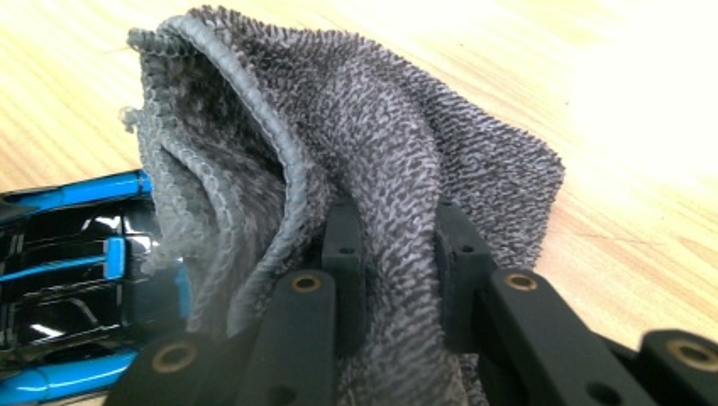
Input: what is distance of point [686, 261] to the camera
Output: 13.3 cm
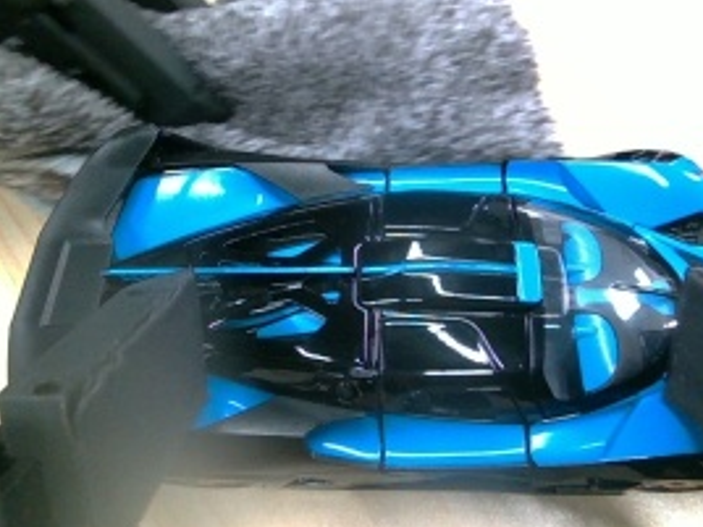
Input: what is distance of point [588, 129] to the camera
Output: 15.1 cm
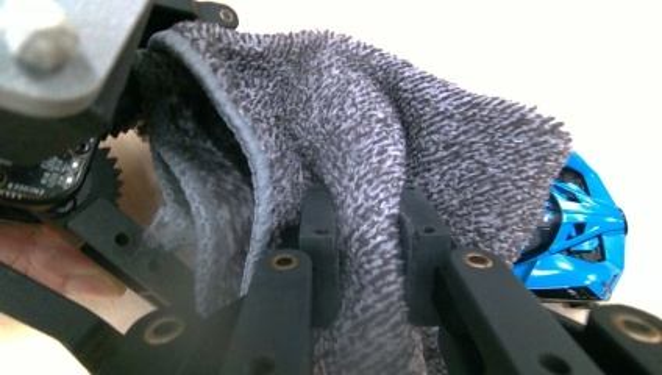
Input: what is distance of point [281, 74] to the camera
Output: 10.7 cm
